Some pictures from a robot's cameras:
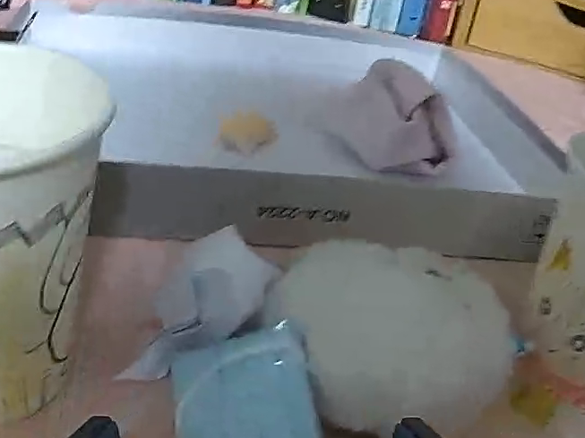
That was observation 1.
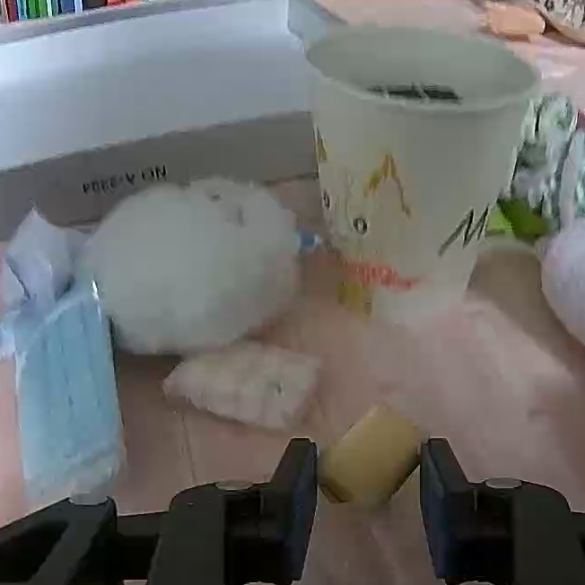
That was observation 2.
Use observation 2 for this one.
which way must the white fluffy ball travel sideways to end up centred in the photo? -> Right
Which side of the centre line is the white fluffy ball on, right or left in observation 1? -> Right
